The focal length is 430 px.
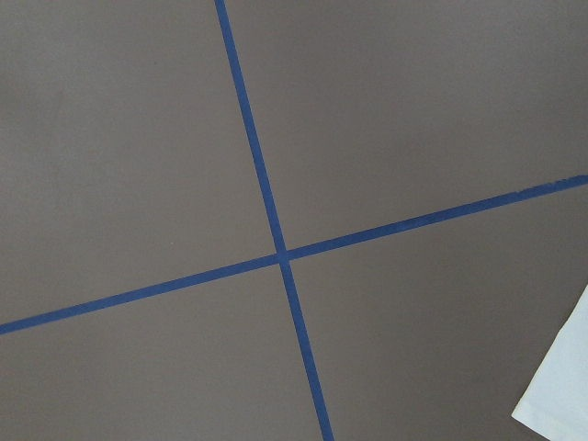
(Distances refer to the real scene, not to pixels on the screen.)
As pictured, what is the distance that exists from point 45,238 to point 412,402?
0.403 meters

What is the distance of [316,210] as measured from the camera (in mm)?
423

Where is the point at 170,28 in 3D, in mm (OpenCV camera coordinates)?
(-132, -208, 454)

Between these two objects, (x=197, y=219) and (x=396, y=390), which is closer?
(x=396, y=390)

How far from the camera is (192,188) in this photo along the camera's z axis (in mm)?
437

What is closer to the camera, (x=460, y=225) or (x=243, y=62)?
(x=460, y=225)

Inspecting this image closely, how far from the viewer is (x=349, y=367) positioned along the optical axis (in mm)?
407

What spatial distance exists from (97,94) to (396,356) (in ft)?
1.335

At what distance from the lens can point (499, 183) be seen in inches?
16.10

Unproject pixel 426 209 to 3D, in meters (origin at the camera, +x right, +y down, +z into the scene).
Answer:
(0.128, -0.013, 0.413)

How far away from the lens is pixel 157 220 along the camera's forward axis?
0.437 metres

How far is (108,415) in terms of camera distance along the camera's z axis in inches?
16.72

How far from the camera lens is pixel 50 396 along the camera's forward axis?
0.432 m

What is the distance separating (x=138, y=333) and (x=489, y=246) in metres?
0.353

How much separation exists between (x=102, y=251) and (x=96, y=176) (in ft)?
0.257

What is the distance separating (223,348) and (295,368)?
0.073 metres

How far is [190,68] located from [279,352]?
0.999ft

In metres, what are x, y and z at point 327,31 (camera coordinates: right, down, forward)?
(0.034, -0.196, 0.438)

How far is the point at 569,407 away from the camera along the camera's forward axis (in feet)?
1.263

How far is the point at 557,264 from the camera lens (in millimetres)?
398

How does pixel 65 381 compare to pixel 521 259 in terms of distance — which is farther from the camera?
pixel 65 381
